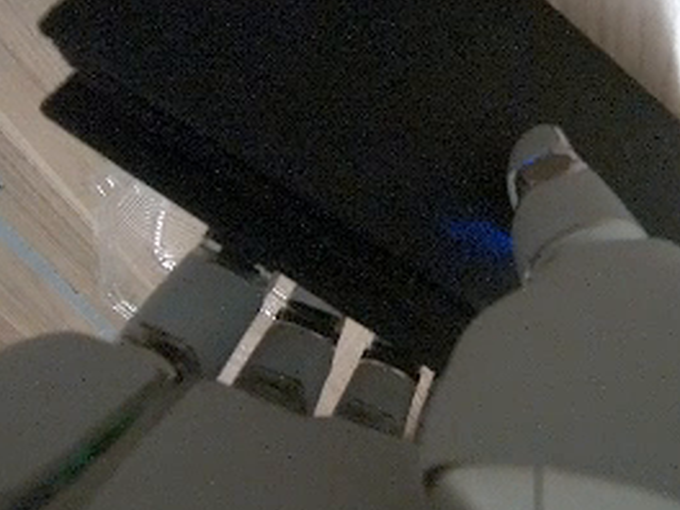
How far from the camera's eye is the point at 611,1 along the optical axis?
0.183 meters

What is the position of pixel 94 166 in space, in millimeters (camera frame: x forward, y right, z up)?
(342, -126, 43)

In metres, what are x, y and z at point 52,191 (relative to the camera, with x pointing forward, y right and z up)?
(0.372, -0.159, 0.032)

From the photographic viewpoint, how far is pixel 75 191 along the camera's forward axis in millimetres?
365

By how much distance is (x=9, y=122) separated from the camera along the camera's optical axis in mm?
337

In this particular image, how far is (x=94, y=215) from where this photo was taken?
0.377 m

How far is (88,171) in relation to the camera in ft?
1.137

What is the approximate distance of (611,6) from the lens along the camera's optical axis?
184mm

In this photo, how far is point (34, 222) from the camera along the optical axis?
40.4cm

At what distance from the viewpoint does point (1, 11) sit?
0.284 metres

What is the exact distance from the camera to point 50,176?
0.361m

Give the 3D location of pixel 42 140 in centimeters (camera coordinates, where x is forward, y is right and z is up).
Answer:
(33.9, -14.9, 5.4)
